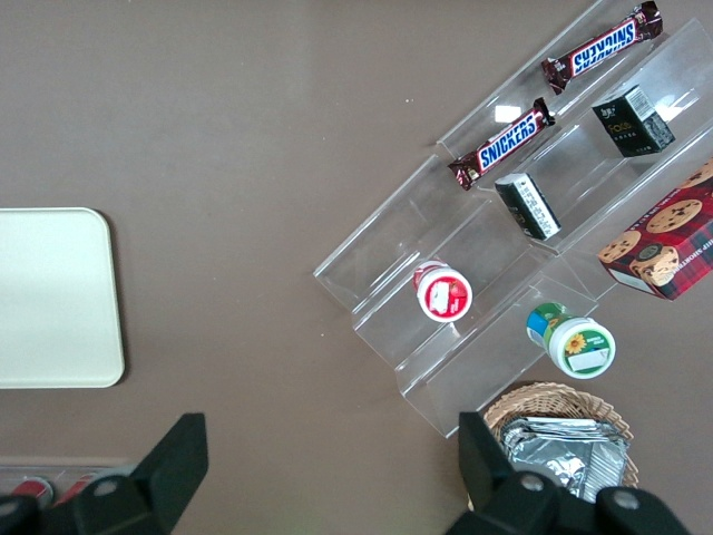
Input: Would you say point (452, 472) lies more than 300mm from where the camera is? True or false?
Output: true
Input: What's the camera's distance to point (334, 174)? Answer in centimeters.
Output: 59.2cm
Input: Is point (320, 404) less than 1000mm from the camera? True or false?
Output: true
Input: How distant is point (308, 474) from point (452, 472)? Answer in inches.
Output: 8.5in
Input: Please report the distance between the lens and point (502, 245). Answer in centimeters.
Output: 60.5cm
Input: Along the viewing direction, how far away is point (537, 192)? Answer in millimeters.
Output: 418mm
